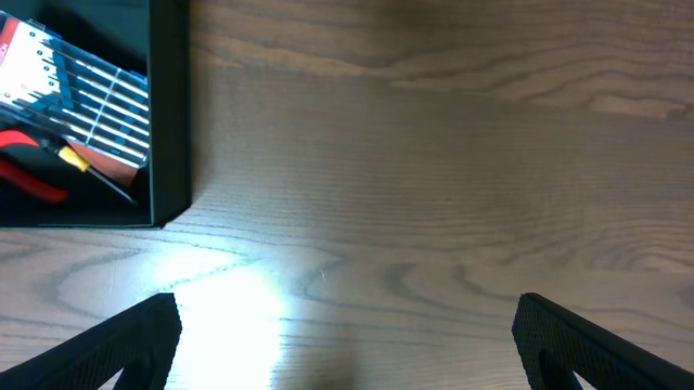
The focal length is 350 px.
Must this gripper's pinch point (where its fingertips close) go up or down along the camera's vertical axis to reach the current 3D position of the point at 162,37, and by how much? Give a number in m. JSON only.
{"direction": "up", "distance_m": 0.150}

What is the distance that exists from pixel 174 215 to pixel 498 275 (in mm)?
337

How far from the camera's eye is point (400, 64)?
343 mm

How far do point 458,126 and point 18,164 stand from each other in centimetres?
40.8

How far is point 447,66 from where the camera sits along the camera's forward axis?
0.350 meters

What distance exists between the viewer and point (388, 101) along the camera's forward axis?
1.137 feet

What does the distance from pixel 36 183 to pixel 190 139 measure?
136mm

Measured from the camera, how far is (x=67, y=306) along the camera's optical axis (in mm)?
331

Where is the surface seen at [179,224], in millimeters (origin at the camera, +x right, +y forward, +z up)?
(-157, 335, -30)

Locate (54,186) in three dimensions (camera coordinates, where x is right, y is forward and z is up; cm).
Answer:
(-25.9, 31.2, 0.6)

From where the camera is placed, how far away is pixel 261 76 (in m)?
0.327

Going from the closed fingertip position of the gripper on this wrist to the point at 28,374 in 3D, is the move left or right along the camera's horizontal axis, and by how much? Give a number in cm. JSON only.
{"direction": "left", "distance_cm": 5.1}

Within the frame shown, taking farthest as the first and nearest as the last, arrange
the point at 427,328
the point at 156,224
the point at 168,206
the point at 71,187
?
the point at 427,328 > the point at 71,187 > the point at 168,206 > the point at 156,224

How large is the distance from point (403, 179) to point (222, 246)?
192mm

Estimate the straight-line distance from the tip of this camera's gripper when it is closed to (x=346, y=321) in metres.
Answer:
0.296

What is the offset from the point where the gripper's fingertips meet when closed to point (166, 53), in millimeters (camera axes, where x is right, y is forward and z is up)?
(-135, 173, 142)

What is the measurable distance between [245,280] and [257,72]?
20.2cm

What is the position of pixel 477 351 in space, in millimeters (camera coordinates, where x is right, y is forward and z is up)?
(154, 402, -182)

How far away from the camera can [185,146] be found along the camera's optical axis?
319 millimetres

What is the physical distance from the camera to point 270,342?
1.197 feet

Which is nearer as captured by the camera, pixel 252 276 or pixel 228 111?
pixel 228 111

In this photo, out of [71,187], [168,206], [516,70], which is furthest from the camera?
[516,70]

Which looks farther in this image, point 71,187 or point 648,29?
point 648,29

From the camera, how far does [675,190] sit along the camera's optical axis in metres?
0.408

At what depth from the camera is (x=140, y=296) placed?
0.340 metres

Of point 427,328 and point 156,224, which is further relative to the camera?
point 427,328

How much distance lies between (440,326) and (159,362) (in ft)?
1.168
